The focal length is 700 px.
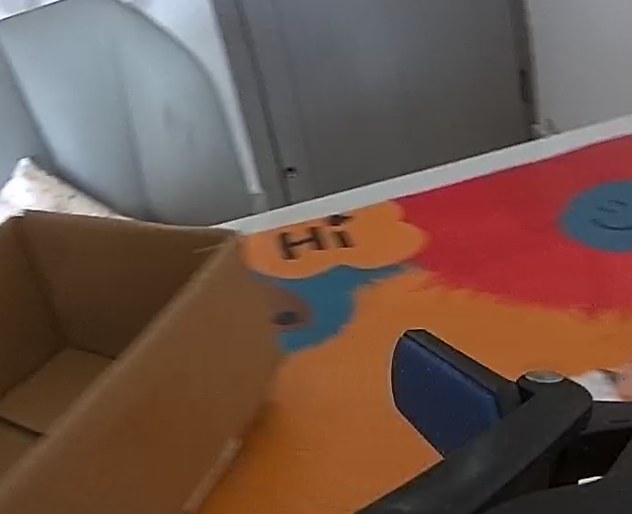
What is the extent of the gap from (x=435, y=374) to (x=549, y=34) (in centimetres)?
190.2

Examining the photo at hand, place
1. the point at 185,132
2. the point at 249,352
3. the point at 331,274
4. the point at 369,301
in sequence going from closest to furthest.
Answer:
the point at 249,352, the point at 369,301, the point at 331,274, the point at 185,132

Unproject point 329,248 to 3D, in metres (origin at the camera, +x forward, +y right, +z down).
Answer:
(0.499, 0.009, -0.006)

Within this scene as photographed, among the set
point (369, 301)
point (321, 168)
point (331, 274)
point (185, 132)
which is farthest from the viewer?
point (321, 168)

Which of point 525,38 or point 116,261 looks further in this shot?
point 525,38

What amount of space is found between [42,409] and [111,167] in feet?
2.061

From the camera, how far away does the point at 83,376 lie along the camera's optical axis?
1.309ft

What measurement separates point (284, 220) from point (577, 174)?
0.229m

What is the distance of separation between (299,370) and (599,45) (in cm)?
145.4

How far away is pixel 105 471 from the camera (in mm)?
242

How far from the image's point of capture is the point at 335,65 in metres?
1.942

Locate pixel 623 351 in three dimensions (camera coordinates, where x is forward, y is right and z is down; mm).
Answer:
(345, 163, 53)

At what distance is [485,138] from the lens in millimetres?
2124

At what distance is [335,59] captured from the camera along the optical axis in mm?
1933

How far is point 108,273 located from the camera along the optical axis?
37.4 cm

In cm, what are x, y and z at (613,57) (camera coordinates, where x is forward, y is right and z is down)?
(149.4, 70.8, -42.9)

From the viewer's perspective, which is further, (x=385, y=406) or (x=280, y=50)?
(x=280, y=50)

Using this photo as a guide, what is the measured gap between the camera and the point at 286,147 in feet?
6.704

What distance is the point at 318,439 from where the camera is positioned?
0.343 m

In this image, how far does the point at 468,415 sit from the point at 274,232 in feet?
1.405

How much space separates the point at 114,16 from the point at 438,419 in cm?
92.5

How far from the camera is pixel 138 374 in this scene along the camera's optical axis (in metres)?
0.257

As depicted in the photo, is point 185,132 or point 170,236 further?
point 185,132
